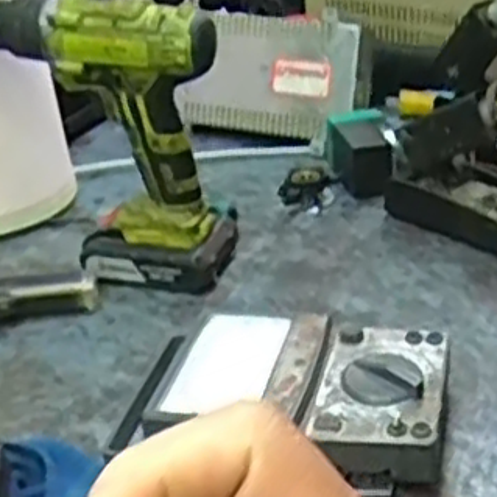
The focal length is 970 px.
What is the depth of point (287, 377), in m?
0.558
